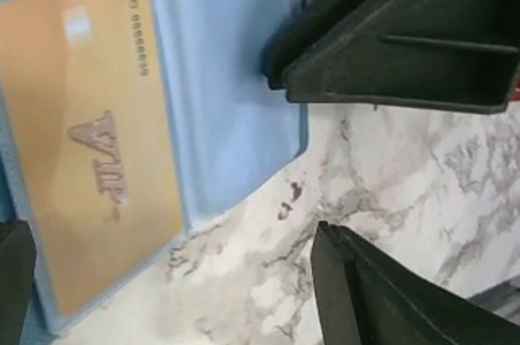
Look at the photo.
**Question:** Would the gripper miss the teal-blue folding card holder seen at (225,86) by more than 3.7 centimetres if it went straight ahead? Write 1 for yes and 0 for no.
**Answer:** 0

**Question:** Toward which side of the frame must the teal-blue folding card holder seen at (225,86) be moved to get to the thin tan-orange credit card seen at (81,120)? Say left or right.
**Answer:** left

